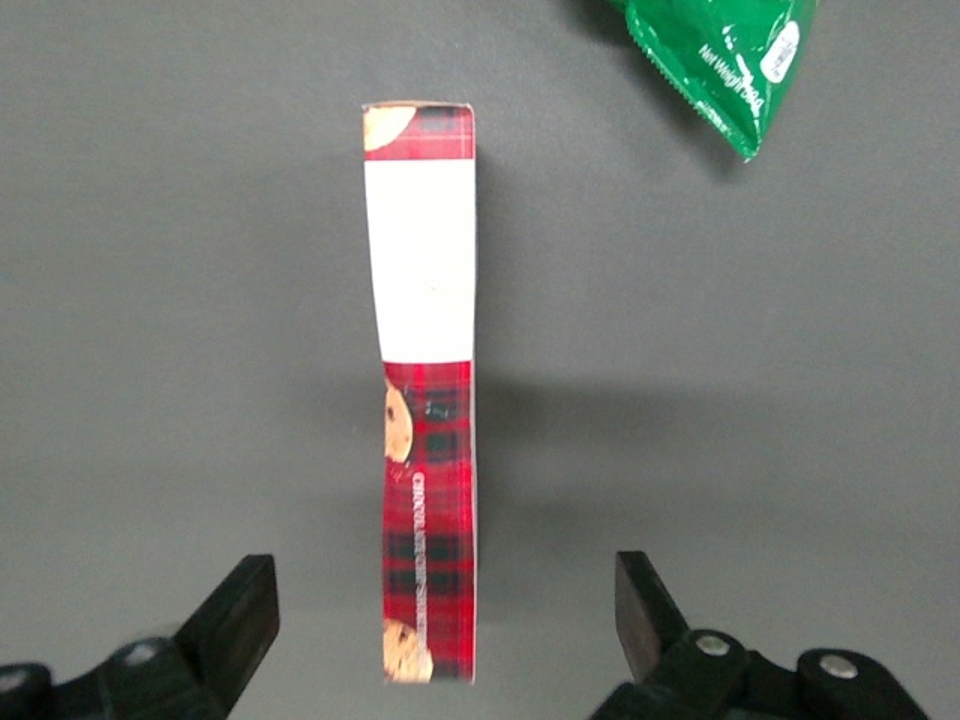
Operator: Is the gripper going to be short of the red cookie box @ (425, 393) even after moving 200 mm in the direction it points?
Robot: No.
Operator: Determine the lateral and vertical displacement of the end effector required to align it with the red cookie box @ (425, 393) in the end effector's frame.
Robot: Left: 1.1 cm and up: 3.0 cm.
